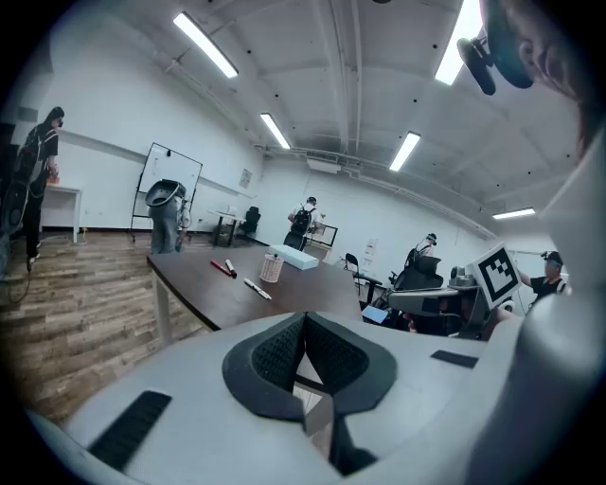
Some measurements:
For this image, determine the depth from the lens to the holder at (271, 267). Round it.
59 cm
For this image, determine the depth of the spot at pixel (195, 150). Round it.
246 cm
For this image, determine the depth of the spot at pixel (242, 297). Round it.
41 cm
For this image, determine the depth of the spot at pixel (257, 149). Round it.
425 cm
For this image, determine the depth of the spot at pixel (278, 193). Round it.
474 cm
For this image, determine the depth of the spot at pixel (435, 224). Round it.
332 cm
